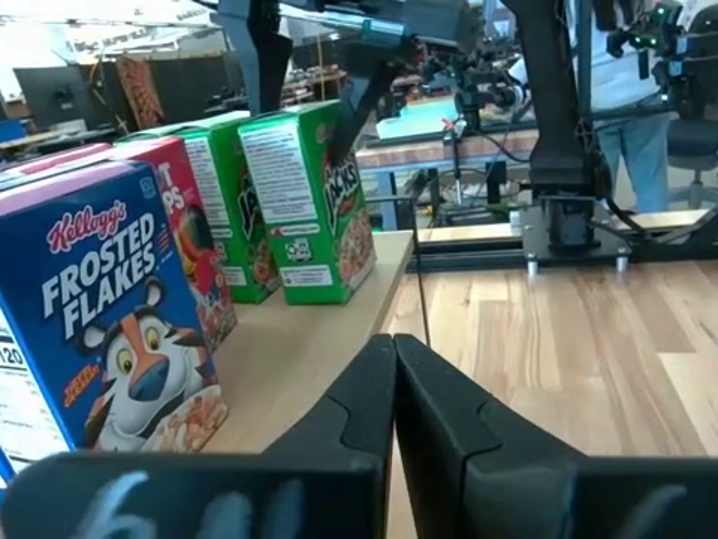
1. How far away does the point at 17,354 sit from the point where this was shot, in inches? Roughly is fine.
The depth is 6 in.
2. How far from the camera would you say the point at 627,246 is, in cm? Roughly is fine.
About 61 cm.
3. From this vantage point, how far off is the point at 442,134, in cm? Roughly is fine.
I'd say 174 cm.
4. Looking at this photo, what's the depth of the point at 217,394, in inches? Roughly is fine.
That's 9 in.
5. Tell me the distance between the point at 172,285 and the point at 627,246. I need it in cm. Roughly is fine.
About 59 cm.
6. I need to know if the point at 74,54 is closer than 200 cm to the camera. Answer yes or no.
No.
